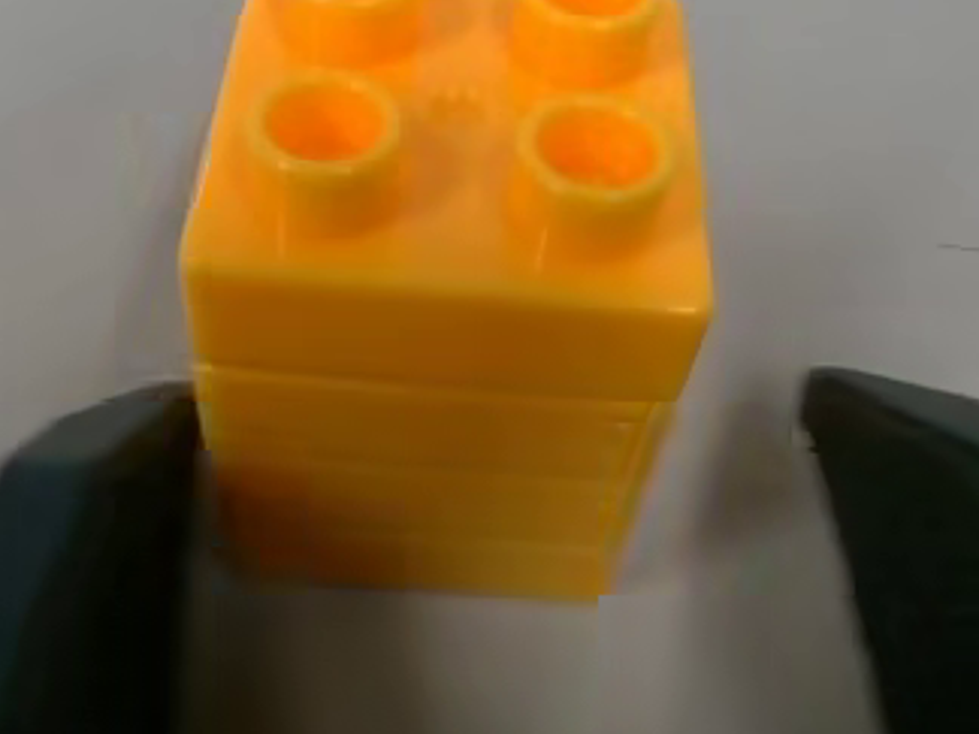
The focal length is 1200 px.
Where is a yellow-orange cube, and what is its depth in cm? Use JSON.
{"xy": [454, 279], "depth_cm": 7.4}
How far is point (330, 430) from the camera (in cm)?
8.4
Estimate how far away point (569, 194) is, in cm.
7.1
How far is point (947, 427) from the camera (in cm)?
8.0
